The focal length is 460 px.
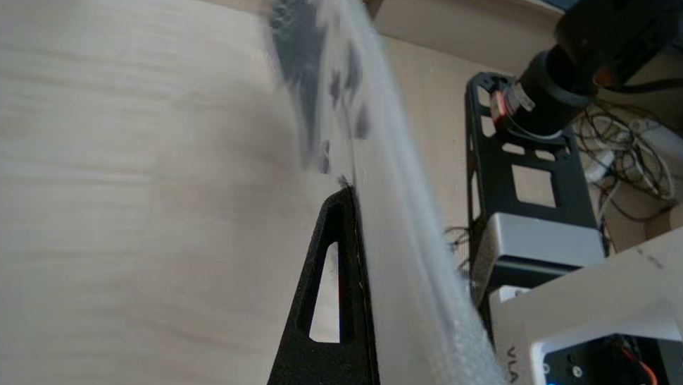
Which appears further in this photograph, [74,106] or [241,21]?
[241,21]

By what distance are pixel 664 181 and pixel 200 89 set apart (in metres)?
1.780

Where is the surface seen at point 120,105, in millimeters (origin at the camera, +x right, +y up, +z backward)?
(-125, 49, -252)

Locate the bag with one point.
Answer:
[402, 241]

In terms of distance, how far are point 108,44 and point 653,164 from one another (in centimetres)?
181.0

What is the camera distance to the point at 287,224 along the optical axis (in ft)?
0.825

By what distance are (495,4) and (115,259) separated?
4.565 ft

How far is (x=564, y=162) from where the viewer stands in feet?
1.964

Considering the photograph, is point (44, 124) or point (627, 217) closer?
point (44, 124)

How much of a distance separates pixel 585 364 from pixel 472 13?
1.154 meters

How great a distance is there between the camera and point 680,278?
0.293 metres

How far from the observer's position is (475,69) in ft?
5.183

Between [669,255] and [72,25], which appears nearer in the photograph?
[72,25]

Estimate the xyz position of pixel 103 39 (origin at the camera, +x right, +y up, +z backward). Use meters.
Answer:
(-0.142, 0.091, -0.270)

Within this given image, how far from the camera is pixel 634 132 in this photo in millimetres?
1647

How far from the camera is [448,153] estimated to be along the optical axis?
4.539 ft

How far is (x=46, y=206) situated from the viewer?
21.2cm

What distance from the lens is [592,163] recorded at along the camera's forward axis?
4.994ft
